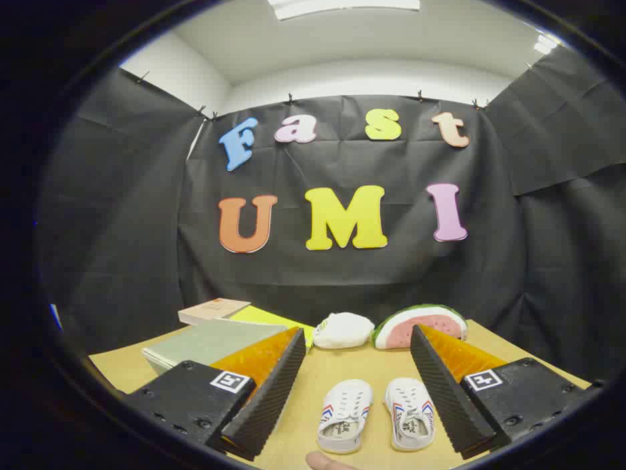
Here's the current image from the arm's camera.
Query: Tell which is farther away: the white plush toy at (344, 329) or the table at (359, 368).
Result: The white plush toy.
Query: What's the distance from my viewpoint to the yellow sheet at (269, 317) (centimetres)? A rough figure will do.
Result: 65 centimetres.
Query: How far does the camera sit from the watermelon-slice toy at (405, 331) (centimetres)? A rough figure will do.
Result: 49 centimetres.
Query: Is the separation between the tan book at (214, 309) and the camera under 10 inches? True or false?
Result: False.
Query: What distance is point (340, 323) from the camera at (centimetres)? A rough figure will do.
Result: 56 centimetres.
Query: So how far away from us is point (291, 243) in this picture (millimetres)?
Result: 938 millimetres.
